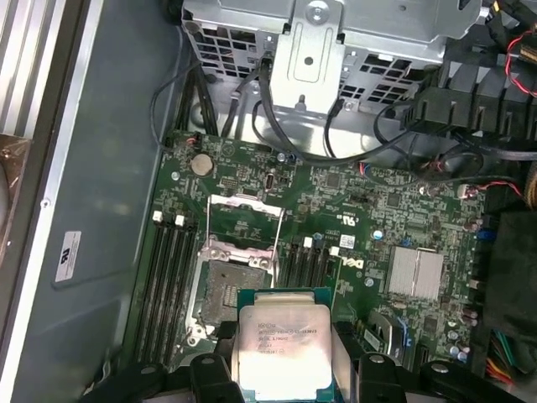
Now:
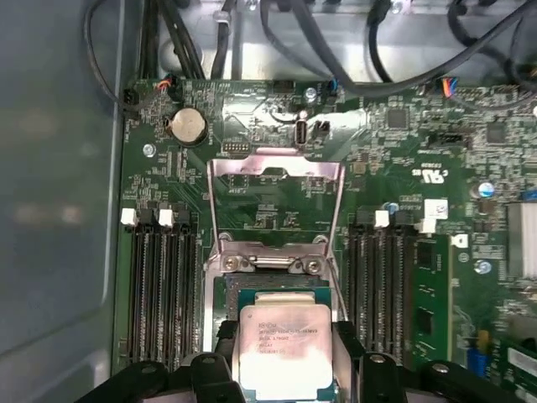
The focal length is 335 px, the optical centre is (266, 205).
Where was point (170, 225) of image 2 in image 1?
[181, 225]
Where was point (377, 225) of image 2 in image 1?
[304, 245]
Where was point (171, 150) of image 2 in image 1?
[189, 178]
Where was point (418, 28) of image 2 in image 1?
[360, 122]
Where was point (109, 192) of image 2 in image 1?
[147, 198]
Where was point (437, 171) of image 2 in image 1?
[352, 218]
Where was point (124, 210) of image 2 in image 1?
[155, 211]
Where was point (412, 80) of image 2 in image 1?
[345, 159]
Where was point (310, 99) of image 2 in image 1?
[280, 160]
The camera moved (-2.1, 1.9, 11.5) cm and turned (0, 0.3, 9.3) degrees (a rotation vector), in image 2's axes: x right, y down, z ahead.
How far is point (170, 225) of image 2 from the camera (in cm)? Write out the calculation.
In image 1: (181, 225)
Lens distortion: small
Corrected for the turn = (181, 225) rotated by (0, -0.3, -9.3) degrees = (183, 239)
Shift in y = 239 - 225 = 14 px
Pixels from centre = 239 - 205 = 34 px
Depth = (focal length · move down - pixels from centre · move ahead) / shift = (335 · 1.9 - 34 · 11.5) / 14 = (636.5 - 391) / 14 = 245.5 / 14 = 17.5 cm
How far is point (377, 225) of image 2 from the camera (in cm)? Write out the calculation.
In image 1: (304, 245)
Lens distortion: small
Corrected for the turn = (304, 245) rotated by (0, -0.3, -9.3) degrees = (308, 238)
Shift in x = 308 - 377 = -69 px
Pixels from centre = 308 - 266 = 42 px
Depth = (focal length · move right - pixels from centre · move ahead) / shift = (335 · (-2.1) - 42 · 11.5) / (-69) = (-703.5 - 483) / (-69) = -1186.5 / (-69) = 17.2 cm
